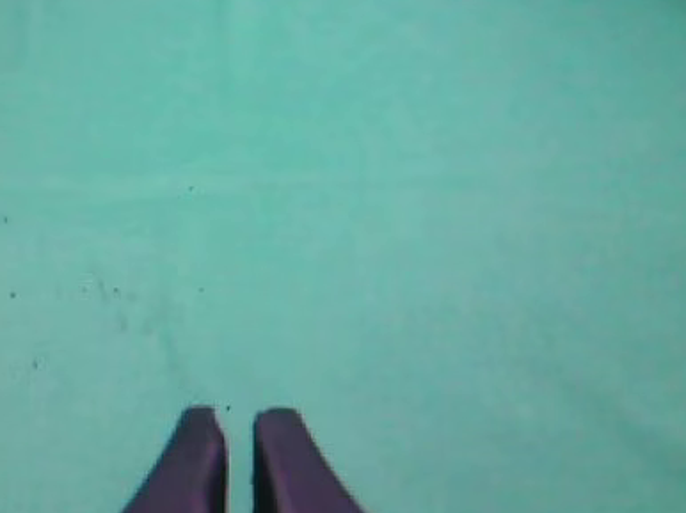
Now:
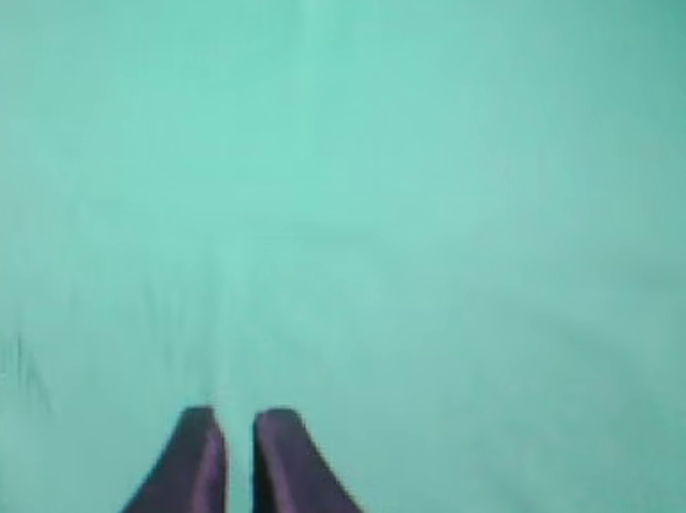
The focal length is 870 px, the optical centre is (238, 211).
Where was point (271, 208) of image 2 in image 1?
[222, 175]
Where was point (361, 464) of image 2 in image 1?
[363, 379]
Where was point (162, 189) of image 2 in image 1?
[103, 182]
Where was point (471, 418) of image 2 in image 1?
[483, 311]
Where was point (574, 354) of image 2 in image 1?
[585, 230]
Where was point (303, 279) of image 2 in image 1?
[266, 226]
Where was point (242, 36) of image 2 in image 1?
[173, 52]
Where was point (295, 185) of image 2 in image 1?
[246, 152]
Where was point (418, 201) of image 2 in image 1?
[379, 139]
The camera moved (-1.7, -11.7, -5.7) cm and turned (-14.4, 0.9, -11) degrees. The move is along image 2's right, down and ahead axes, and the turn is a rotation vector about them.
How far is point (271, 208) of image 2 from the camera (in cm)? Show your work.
Same point in image 1: (222, 175)
Lens distortion: small
Without the rotation = (222, 175) rotated by (14.4, -0.9, 11) degrees = (236, -54)
Parallax in y = -54 - 208 = -262 px
Pixels from centre = -54 - 211 = -265 px
Depth = (focal length · move down - pixels from centre · move ahead) / parallax = (870 · (-11.7) - (-265) · (-5.7)) / (-262) = (-10179 - 1510.5) / (-262) = -11689.5 / (-262) = 44.6 cm
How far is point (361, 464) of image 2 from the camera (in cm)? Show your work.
Same point in image 1: (363, 379)
Lens distortion: small
Without the rotation = (363, 379) rotated by (14.4, -0.9, 11) degrees = (334, 178)
Parallax in y = 178 - 464 = -286 px
Pixels from centre = 178 - 211 = -33 px
Depth = (focal length · move down - pixels from centre · move ahead) / parallax = (870 · (-11.7) - (-33) · (-5.7)) / (-286) = (-10179 - 188.1) / (-286) = -10367.1 / (-286) = 36.2 cm
